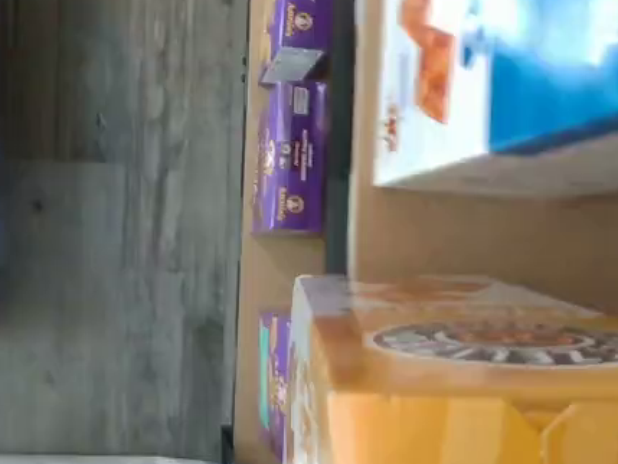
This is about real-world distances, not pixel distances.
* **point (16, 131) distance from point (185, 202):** 8 inches.
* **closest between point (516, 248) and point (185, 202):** Point (516, 248).
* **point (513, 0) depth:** 8 inches.
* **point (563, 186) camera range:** 12 inches.
